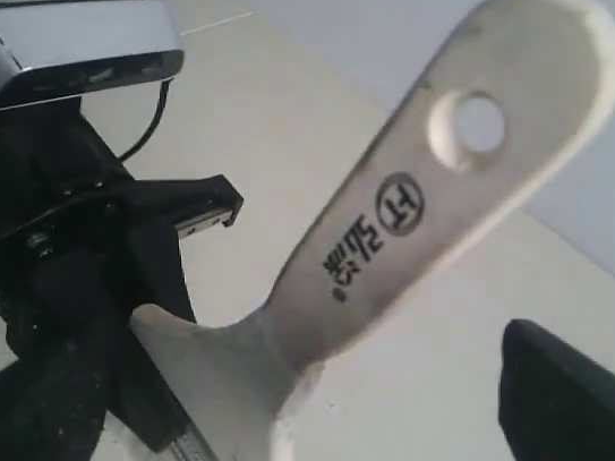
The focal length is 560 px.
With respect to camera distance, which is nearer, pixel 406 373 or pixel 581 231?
pixel 406 373

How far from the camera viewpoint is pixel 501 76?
6.9 centimetres

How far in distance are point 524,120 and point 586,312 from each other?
1.702 ft

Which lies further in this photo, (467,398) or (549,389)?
(467,398)

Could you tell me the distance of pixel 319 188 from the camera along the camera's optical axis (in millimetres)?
632

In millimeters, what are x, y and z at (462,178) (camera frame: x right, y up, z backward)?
(21, 7, -75)

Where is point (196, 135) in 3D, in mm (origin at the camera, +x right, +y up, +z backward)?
(-139, 119, -694)

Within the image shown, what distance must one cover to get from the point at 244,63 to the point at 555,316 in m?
0.54

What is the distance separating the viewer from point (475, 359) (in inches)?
19.30

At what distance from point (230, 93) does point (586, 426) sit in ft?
2.35

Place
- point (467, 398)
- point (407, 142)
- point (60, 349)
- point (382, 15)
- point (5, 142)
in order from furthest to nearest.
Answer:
point (382, 15), point (467, 398), point (5, 142), point (60, 349), point (407, 142)

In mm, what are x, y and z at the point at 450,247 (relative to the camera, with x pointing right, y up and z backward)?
(20, -2, -78)

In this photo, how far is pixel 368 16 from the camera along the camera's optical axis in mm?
686

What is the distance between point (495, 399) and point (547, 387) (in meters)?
0.40

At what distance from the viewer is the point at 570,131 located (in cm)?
6.5

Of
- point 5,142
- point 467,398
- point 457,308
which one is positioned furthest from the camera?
point 457,308

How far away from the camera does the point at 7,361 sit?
19.06 inches

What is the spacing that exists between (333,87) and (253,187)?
0.738ft

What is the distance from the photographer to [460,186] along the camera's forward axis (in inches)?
2.96

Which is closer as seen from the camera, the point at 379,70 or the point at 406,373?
the point at 406,373

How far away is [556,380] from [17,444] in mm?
88

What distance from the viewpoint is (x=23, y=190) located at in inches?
8.04

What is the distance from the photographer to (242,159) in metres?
0.67
